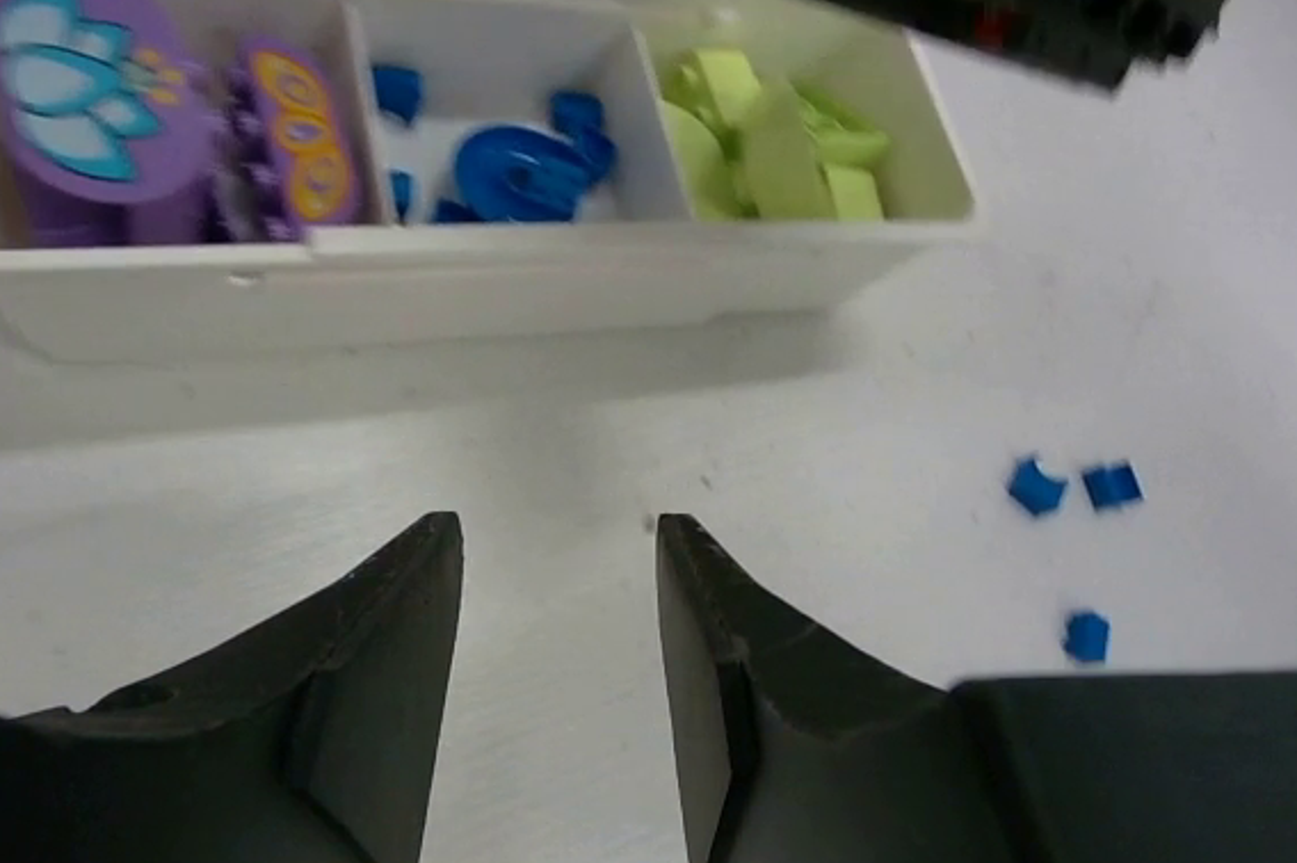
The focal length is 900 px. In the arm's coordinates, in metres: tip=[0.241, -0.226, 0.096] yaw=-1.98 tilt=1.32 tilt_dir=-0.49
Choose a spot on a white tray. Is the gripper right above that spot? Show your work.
White tray: pixel (441, 275)
Going straight down, the gripper lands at: (462, 639)
Offset right in the picture ≈ -0.019 m
Offset up in the picture ≈ 0.074 m
Picture right, in the arm's axes = (cos(yaw), sin(yaw)) = (cos(-1.98), sin(-1.98)) = (-0.398, -0.917)
Picture up, in the arm's axes = (-sin(yaw), cos(yaw)) = (0.917, -0.398)
Move = offset right · picture right + offset up · picture up = -0.019 · (-0.398, -0.917) + 0.074 · (0.917, -0.398) = (0.075, -0.012) m
Goal = tip + move = (0.241, -0.226) + (0.075, -0.012) = (0.316, -0.238) m
Length of the move = √(0.075² + (-0.012)²) = 0.076 m
Lined up (within 0.02 m)? 0.076 ≥ 0.02, so no
